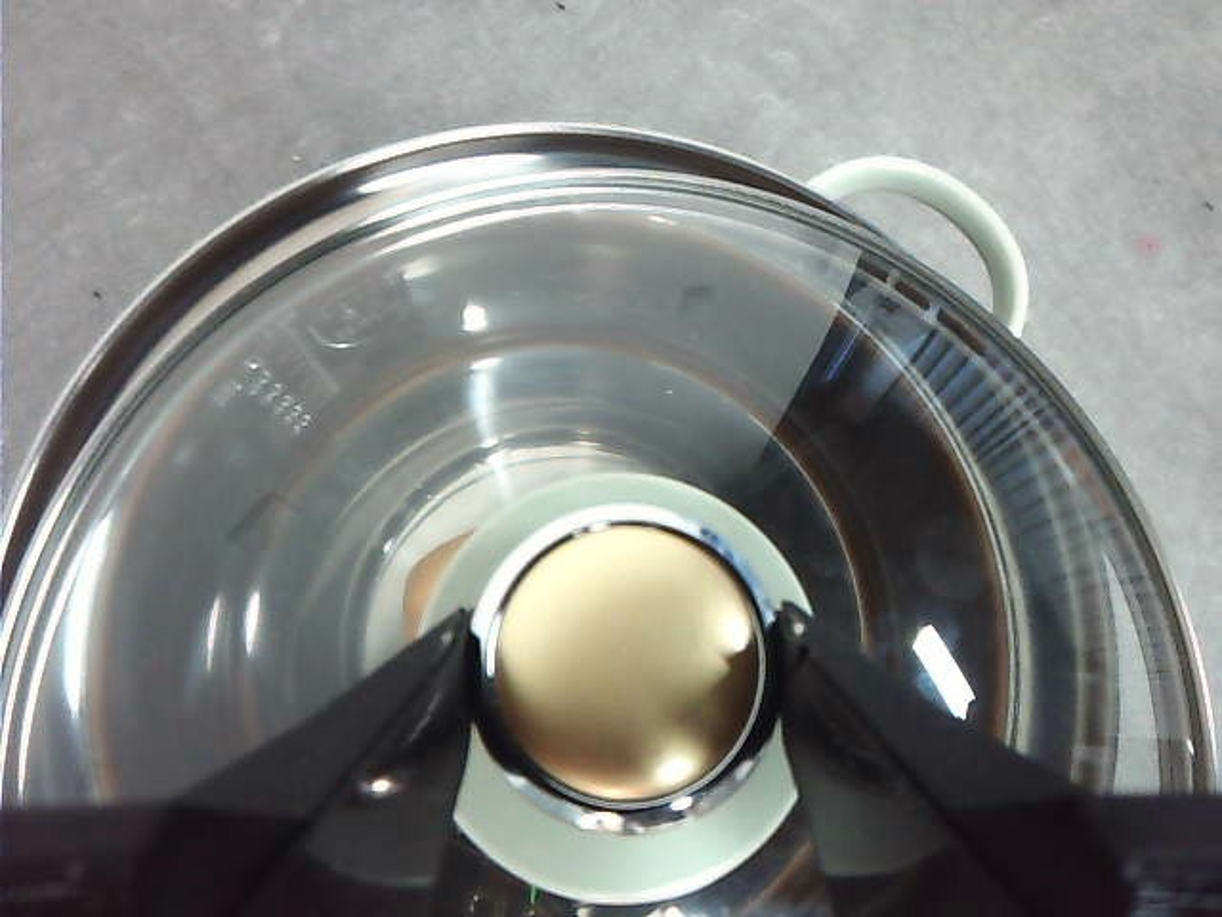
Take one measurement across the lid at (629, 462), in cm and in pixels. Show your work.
True span ≈ 20.1 cm
Edge pixels: (31, 470), (1105, 456)
Span in pixels = √((1105 − 31)² + (470 − 456)²) = 1074 px
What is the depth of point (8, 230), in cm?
34.9
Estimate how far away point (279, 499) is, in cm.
18.6
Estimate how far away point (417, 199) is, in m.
0.17
